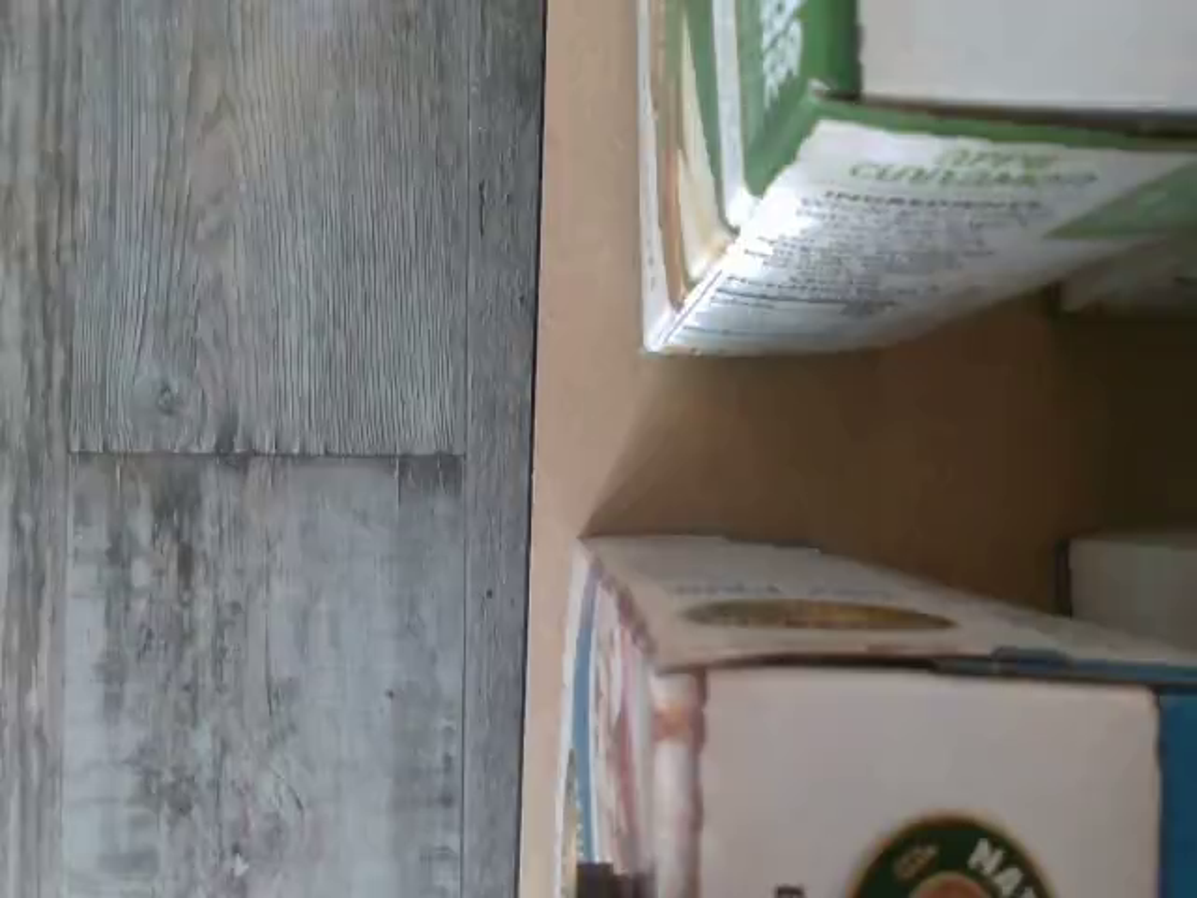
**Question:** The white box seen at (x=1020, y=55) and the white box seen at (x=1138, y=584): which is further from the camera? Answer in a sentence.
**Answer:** When the white box seen at (x=1020, y=55) and the white box seen at (x=1138, y=584) are compared by camera distance, the farther is the white box seen at (x=1138, y=584).

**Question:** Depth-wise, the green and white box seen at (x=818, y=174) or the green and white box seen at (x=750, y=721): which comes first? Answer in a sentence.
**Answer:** In this photo, of the green and white box seen at (x=818, y=174) and the green and white box seen at (x=750, y=721), the one closer to the camera is the green and white box seen at (x=750, y=721).

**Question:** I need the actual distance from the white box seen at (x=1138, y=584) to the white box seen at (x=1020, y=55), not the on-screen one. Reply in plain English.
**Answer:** Straight-line distance, the white box seen at (x=1138, y=584) to the white box seen at (x=1020, y=55): 19.2 centimetres.

